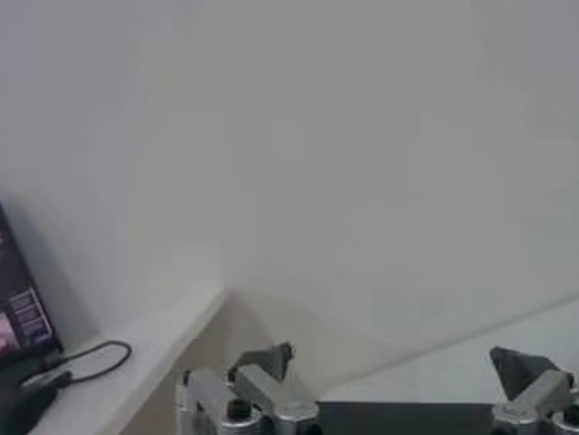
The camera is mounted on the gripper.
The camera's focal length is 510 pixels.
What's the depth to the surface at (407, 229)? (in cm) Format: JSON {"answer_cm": 66.9}
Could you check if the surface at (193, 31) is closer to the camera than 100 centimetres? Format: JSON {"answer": true}
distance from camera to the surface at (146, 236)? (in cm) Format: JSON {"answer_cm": 75.3}
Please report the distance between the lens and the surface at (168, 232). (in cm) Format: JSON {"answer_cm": 74.4}
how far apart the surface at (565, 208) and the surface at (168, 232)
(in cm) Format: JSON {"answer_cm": 53.9}
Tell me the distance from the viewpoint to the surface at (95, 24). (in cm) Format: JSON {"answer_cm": 69.8}
